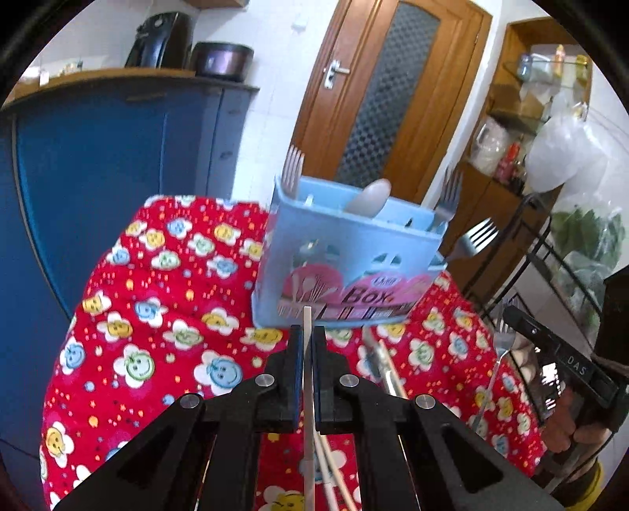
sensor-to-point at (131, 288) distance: 21.3 cm
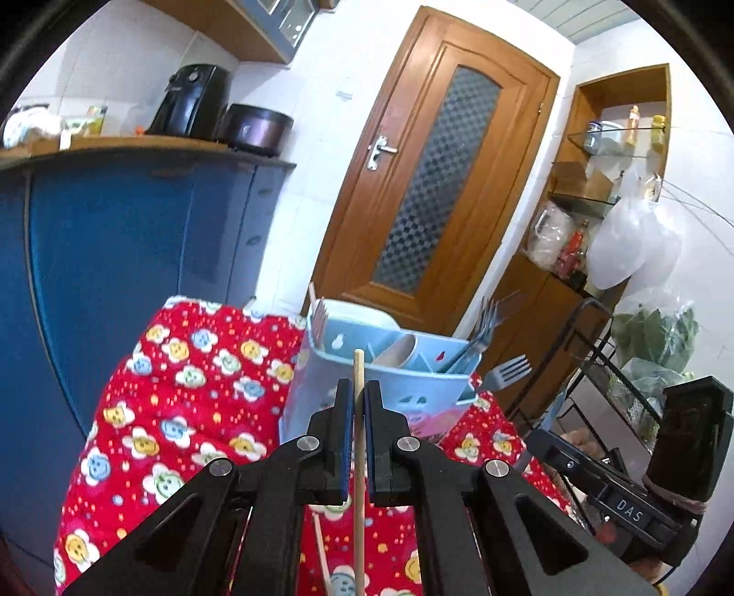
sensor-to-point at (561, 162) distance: 90.9 cm
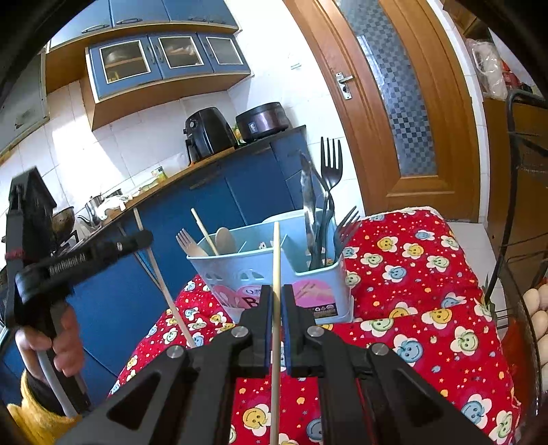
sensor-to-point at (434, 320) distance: 17.2 cm
